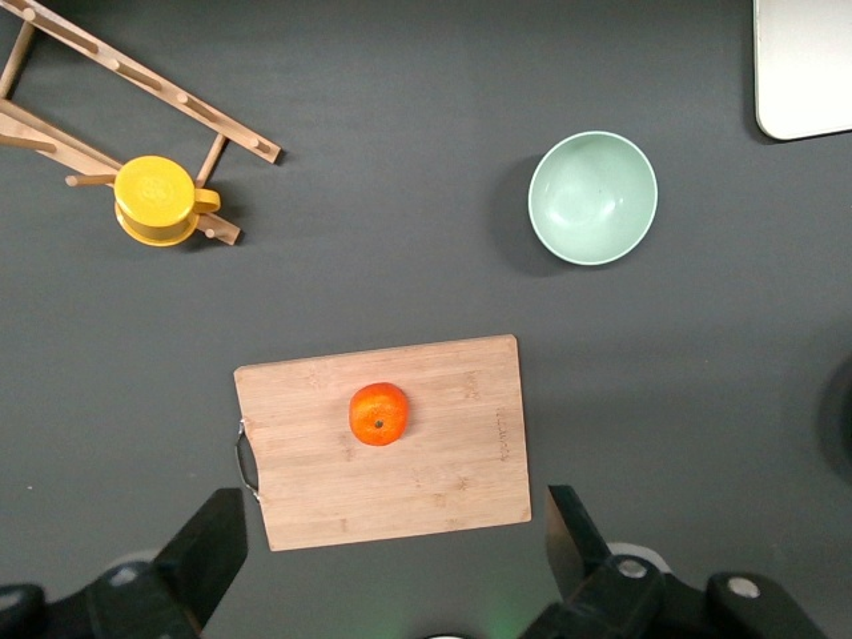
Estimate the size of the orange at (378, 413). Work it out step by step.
Actual size ≈ 6.9 cm
Endpoints: (378, 382), (378, 445)
Size in the image = 445 − 382 = 63 px
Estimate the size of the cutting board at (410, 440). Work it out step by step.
Actual size ≈ 32.4 cm
Endpoints: (256, 459), (523, 427)
Size in the image = √((523 − 256)² + (459 − 427)²) = 269 px
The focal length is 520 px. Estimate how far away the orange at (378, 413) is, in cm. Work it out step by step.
Distance = focal length × actual size ÷ size in the image = 520 × 6.9 ÷ 63 = 57.0 cm
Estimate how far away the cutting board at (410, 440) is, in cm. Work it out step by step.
Distance = focal length × actual size ÷ size in the image = 520 × 32.4 ÷ 269 = 62.6 cm
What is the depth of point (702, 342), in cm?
61.9
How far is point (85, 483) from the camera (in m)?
0.63
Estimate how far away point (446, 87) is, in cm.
55.7
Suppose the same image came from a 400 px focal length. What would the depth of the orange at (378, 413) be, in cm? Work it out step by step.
Distance = focal length × actual size ÷ size in the image = 400 × 6.9 ÷ 63 = 43.8 cm
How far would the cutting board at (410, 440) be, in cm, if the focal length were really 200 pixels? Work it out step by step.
Distance = focal length × actual size ÷ size in the image = 200 × 32.4 ÷ 269 = 24.1 cm
